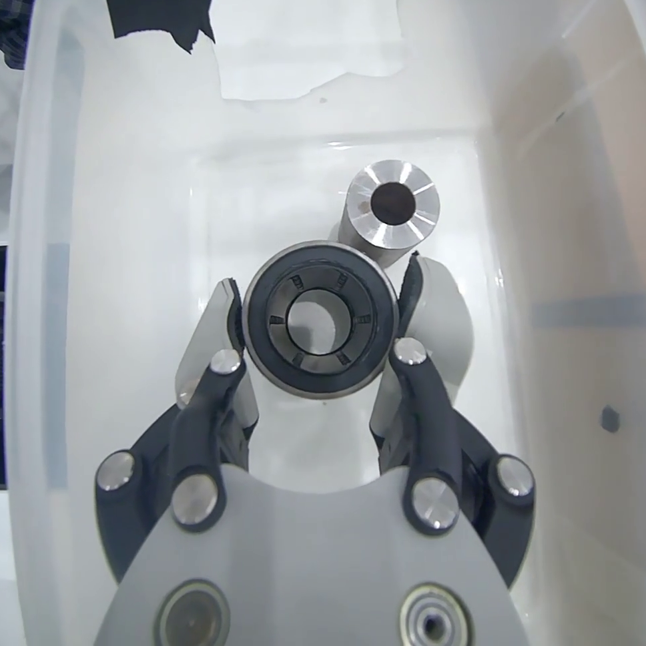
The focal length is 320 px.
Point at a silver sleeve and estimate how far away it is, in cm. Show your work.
Position in the image: (392, 212)
Opposite edges: (348, 187), (429, 234)
Size in the image = sqrt((429 - 348)^2 + (234 - 187)^2) = 94 px
Actual size ≈ 3.8 cm
Depth = focal length * actual size / size in the image = 320 * 3.8 / 94 = 12.9 cm
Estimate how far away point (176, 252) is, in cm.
17.4
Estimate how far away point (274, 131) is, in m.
0.176
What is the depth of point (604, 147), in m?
0.108
